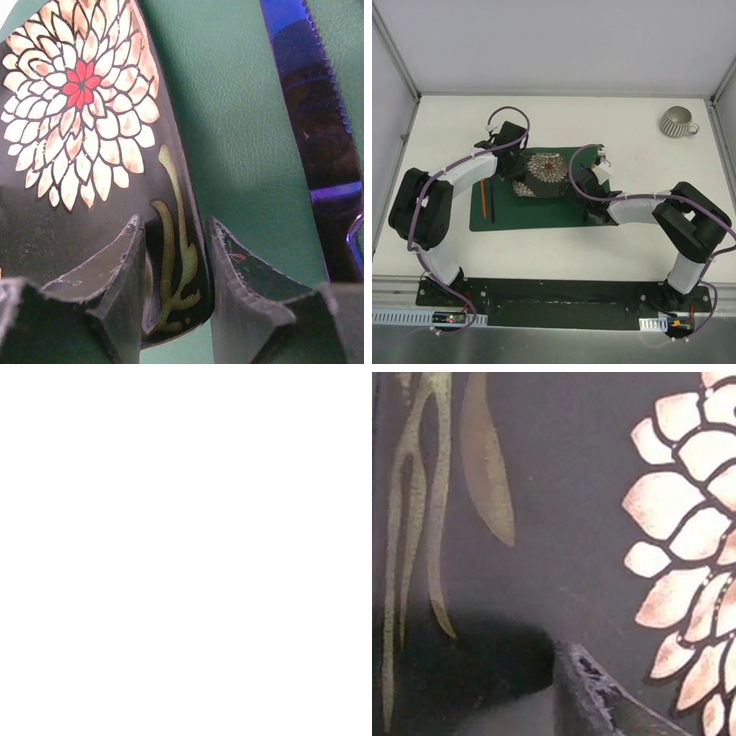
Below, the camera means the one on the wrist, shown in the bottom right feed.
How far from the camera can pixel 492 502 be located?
0.433ft

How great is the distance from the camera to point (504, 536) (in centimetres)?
13.5

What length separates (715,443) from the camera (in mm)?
150

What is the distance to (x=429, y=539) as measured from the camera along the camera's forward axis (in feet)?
0.417

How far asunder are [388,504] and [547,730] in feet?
0.193

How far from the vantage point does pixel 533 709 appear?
5.68 inches

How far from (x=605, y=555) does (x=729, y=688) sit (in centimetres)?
4.8

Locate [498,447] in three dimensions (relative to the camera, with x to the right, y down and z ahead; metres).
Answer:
(-0.010, -0.020, 0.130)

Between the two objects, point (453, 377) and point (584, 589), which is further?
point (584, 589)

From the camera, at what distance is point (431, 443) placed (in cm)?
12.3

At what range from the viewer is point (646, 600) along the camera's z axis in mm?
152

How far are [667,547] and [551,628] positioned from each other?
0.030 meters

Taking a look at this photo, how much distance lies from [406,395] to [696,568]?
0.073 metres

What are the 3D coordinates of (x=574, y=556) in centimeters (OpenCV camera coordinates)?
(0.4, 0.1, 14.3)

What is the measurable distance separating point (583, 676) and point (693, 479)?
0.052 m

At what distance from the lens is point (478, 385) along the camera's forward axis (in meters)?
0.126

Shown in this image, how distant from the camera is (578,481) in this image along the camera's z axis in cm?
13.9

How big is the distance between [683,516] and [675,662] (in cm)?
3.2

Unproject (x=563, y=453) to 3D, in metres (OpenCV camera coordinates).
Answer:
(0.001, -0.019, 0.137)
